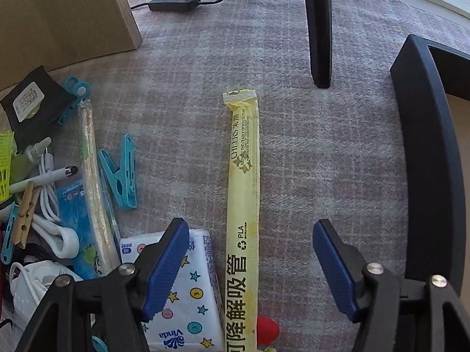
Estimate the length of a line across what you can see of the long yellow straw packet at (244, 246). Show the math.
Physical size ~ 1.8 cm
Edge pixels: (225, 246), (258, 246)
Size in the image = 258 - 225 = 33 px
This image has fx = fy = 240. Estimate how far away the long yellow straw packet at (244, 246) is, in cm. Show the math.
Distance from the camera = focal length * physical size / size in the image = 240 * 1.8 / 33 = 13.1 cm
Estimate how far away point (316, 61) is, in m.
0.157
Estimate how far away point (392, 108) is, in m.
0.158
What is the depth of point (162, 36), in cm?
20.6
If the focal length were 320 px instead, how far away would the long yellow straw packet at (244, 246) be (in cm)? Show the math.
Distance from the camera = focal length * physical size / size in the image = 320 * 1.8 / 33 = 17.5 cm
